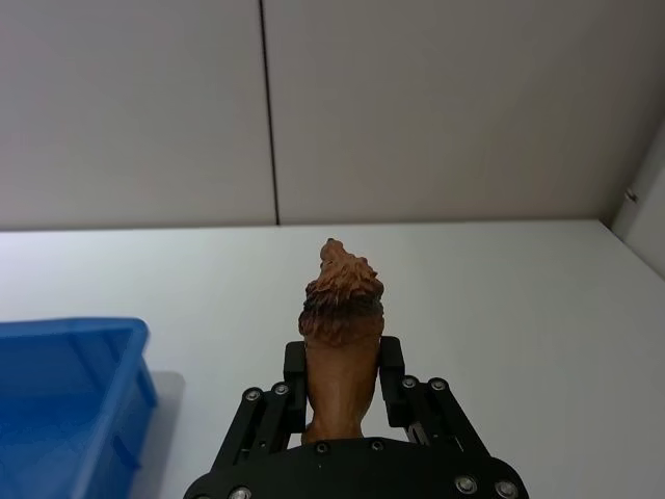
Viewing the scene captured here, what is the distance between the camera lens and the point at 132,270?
0.442m

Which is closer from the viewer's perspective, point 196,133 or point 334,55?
point 334,55

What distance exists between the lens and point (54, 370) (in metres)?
0.296

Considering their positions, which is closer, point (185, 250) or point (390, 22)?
point (390, 22)

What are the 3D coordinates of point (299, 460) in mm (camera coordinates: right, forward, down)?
(-8, 110, 56)

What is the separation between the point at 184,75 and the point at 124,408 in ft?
1.067

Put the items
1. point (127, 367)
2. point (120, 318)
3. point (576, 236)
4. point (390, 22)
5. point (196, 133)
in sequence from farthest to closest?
1. point (576, 236)
2. point (196, 133)
3. point (390, 22)
4. point (120, 318)
5. point (127, 367)

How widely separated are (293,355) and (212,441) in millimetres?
177

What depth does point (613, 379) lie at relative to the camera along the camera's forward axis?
34.2cm

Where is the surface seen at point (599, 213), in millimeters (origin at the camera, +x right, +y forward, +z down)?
(359, 544, -49)

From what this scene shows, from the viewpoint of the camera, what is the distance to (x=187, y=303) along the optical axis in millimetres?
407

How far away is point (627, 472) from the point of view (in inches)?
11.09

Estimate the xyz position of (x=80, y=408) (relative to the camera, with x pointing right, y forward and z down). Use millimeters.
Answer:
(-189, 306, 119)

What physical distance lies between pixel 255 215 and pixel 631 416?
0.426m

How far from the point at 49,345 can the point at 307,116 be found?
12.60 inches

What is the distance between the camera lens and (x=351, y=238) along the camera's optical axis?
0.499 meters

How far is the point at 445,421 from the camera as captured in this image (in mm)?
133

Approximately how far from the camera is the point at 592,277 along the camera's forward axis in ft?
1.482

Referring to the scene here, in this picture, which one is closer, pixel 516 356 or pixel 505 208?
pixel 516 356

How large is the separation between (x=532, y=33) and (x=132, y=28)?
15.53 inches

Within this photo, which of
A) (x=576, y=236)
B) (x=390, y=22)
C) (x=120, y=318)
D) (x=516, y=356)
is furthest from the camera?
(x=576, y=236)

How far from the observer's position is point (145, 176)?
1.577 ft

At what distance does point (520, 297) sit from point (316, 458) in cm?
37.2
